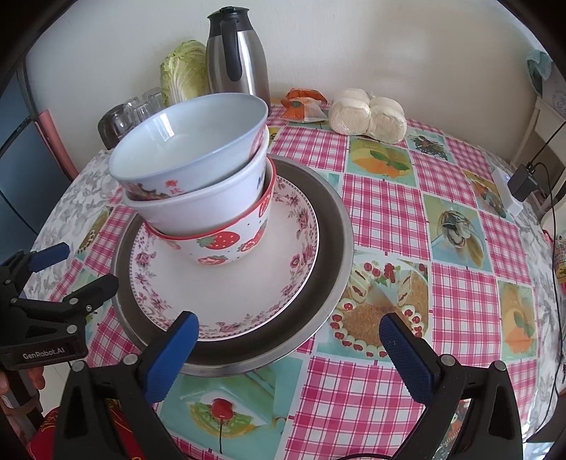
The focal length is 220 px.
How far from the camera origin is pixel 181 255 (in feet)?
0.648

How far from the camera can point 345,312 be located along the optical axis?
0.199 metres

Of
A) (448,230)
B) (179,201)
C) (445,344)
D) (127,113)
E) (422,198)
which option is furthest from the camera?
(127,113)

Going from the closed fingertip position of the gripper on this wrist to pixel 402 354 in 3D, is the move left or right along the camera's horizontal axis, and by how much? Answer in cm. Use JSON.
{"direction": "right", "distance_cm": 5.0}

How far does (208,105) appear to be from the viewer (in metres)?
0.142

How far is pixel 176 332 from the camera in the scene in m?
0.082

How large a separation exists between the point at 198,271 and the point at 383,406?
214 mm

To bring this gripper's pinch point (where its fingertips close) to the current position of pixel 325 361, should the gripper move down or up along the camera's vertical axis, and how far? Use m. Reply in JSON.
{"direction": "down", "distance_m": 0.065}

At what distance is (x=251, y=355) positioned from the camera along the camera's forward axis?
0.126 metres

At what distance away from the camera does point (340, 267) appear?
0.155m

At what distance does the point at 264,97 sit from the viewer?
1.249 feet

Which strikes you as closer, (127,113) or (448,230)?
(448,230)

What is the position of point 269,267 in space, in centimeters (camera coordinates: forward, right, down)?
(18.9, -1.6, 1.6)

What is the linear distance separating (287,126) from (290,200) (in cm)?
26.3

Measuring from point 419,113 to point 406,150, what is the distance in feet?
0.786

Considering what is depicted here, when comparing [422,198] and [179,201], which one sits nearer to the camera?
[179,201]

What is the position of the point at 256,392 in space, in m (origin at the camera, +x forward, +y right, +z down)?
(0.160, -0.027, 0.127)

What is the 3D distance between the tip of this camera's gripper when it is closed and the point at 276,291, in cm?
4.3

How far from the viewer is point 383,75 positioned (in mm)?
375

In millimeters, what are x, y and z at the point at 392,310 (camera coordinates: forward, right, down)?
(195, 106, 62)

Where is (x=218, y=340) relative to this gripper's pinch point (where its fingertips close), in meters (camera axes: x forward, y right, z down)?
(0.006, -0.048, 0.026)

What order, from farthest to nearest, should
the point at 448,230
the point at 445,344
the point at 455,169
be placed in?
the point at 455,169 → the point at 448,230 → the point at 445,344

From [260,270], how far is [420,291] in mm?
171

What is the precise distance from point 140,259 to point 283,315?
150 millimetres

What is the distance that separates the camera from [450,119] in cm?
39.2

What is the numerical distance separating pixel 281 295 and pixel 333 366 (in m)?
0.085

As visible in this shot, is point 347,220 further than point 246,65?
No
